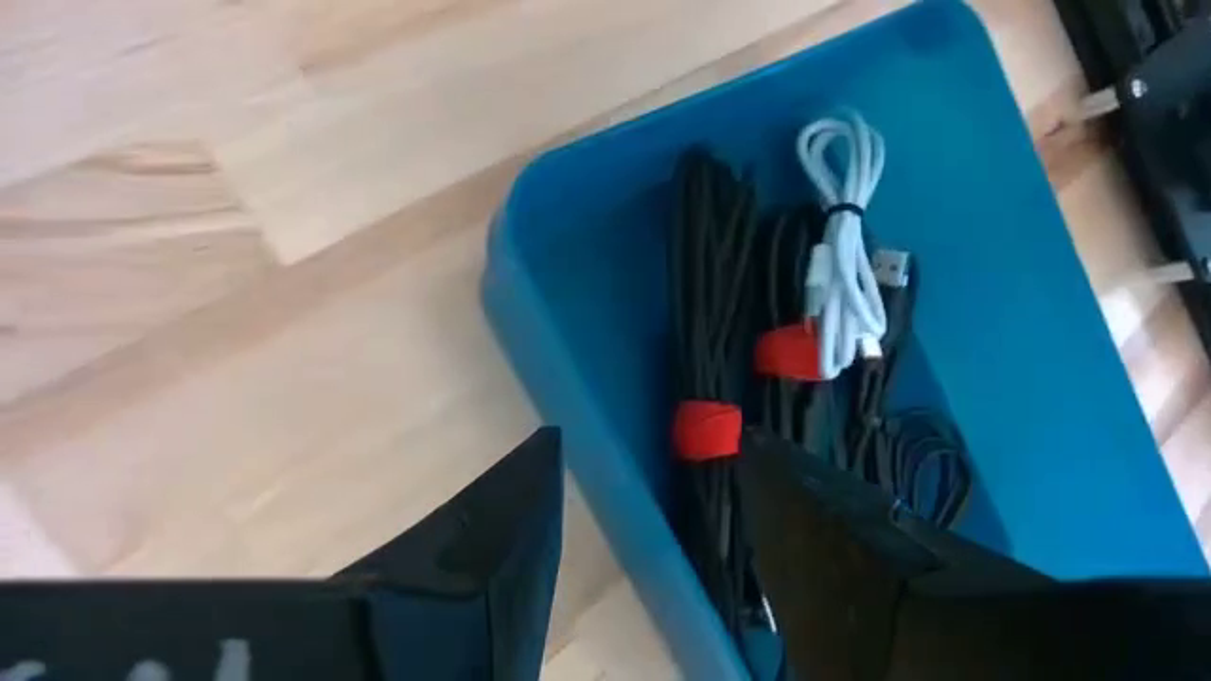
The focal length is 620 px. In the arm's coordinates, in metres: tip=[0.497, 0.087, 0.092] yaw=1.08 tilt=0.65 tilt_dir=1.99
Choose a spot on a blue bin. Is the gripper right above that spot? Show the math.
Blue bin: pixel (566, 409)
Going straight down, the gripper lands at: (508, 440)
Offset right in the picture ~ 0.006 m
Offset up in the picture ~ 0.009 m
Picture right, in the arm's axes = (cos(yaw), sin(yaw)) = (cos(1.08), sin(1.08)) = (0.471, 0.882)
Picture up, in the arm's axes = (-sin(yaw), cos(yaw)) = (-0.882, 0.471)
Move = offset right * picture right + offset up * picture up = 0.006 * (0.471, 0.882) + 0.009 * (-0.882, 0.471) = (-0.005, 0.010) m
Goal = tip + move = (0.497, 0.087) + (-0.005, 0.010) = (0.492, 0.097) m
Length of the move = sqrt((-0.005)**2 + 0.010**2) = 0.011 m
Lined up (within 0.02 m)? 0.011 < 0.02, so yes
